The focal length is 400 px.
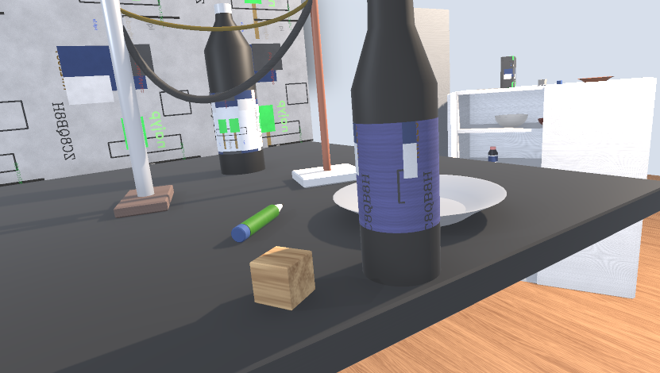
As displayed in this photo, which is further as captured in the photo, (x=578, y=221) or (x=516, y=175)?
(x=516, y=175)

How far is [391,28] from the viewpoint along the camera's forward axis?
0.258 metres

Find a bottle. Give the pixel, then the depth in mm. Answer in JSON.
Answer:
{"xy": [239, 109], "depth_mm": 743}

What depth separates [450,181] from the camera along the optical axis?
0.503m

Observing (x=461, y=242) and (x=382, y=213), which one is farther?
(x=461, y=242)

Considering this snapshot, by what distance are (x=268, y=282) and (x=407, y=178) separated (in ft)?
0.376

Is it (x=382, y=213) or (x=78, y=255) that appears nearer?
(x=382, y=213)

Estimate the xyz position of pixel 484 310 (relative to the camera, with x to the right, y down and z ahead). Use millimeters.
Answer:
(748, 601, 1946)

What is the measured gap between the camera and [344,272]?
1.030ft

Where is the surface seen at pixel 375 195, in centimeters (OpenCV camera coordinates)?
(3.1, 0.6, 27.6)

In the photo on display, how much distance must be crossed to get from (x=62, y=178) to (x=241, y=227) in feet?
2.324

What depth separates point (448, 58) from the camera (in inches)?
85.48

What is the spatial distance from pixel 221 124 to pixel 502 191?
52.1 centimetres

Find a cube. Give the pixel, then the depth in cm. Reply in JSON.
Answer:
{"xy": [283, 277], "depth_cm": 26.0}

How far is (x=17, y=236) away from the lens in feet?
1.574

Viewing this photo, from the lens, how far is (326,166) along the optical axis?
0.650 meters

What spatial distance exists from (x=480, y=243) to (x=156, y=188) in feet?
1.595

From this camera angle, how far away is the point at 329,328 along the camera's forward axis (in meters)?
0.241

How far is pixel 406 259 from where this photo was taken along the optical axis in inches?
11.01

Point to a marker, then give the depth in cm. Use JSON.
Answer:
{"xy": [255, 223], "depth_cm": 41.5}
